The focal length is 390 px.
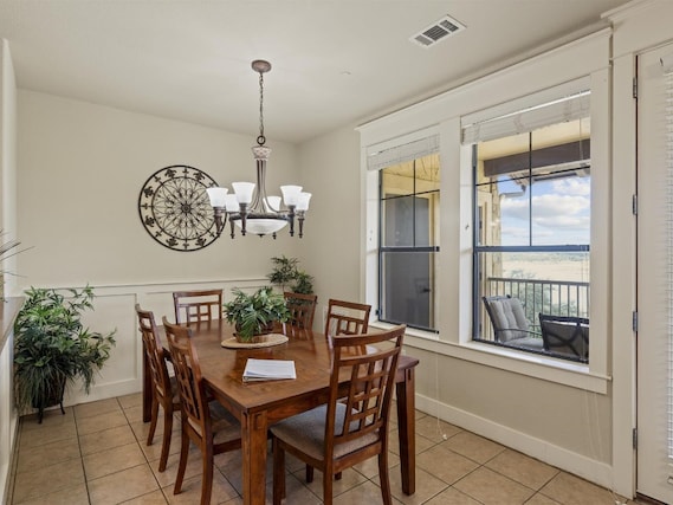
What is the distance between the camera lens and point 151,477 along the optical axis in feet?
7.79

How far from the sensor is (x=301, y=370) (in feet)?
6.79

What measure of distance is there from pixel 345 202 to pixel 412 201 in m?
0.82

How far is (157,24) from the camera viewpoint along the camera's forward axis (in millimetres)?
2357

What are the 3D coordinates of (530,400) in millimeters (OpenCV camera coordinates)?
(1328, 1013, 2661)

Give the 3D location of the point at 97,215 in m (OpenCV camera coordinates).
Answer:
(-2.27, -0.35, 3.66)

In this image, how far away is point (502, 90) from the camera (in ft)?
9.25

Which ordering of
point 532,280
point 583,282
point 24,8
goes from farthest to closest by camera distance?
point 532,280, point 583,282, point 24,8

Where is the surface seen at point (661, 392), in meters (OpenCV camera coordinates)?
(1.76, 0.76, 2.11)

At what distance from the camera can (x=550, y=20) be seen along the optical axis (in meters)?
2.33

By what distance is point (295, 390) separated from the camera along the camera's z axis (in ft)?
5.86

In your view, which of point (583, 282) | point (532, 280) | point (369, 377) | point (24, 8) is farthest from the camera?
point (532, 280)

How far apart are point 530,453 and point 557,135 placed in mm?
2222

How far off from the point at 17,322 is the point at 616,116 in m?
4.35

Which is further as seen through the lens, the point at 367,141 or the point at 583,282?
the point at 367,141

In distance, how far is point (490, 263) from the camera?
3.33 metres

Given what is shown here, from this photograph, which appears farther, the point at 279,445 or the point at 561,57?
the point at 561,57

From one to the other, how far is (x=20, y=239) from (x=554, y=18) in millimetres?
4312

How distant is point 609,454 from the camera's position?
2.29 meters

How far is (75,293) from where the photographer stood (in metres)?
3.41

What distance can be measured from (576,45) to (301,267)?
3517 millimetres

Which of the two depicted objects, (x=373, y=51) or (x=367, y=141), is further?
(x=367, y=141)

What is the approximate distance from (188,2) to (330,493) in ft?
8.66
